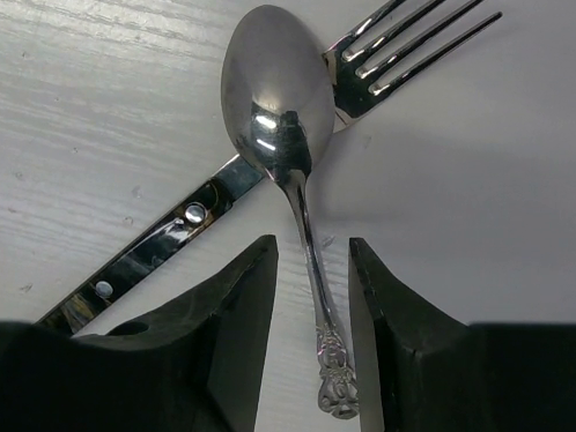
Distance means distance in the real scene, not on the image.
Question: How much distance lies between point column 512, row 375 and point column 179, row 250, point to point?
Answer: 6.0 in

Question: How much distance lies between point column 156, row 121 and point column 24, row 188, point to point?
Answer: 2.2 in

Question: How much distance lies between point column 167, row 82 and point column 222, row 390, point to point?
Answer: 4.2 in

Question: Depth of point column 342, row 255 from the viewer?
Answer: 6.7 in

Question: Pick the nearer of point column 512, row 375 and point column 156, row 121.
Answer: point column 512, row 375

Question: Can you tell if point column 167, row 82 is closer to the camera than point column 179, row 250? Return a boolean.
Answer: true

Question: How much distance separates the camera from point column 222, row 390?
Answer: 3.0 in

